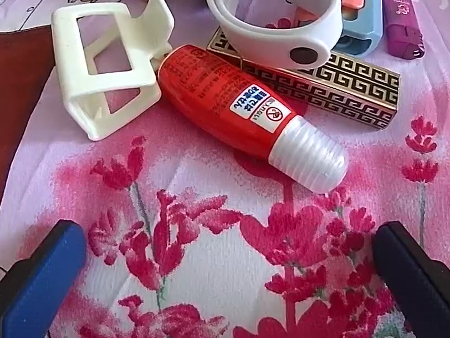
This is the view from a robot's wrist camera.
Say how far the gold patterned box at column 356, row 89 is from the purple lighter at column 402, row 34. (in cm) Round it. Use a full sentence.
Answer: From the gold patterned box at column 356, row 89 to the purple lighter at column 402, row 34 it is 6 centimeters.
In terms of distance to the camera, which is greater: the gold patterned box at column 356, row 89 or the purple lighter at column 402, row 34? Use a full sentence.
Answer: In terms of distance to the camera, between the gold patterned box at column 356, row 89 and the purple lighter at column 402, row 34 the larger belongs to the purple lighter.
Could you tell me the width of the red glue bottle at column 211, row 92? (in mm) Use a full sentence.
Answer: The red glue bottle at column 211, row 92 measures 23 millimeters across.
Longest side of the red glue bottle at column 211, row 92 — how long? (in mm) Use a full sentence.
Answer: Tip to tip, the red glue bottle at column 211, row 92 measures about 76 millimeters.
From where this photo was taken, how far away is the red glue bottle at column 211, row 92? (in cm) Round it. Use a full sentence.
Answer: The camera sees the red glue bottle at column 211, row 92 at a depth of 12 centimeters.
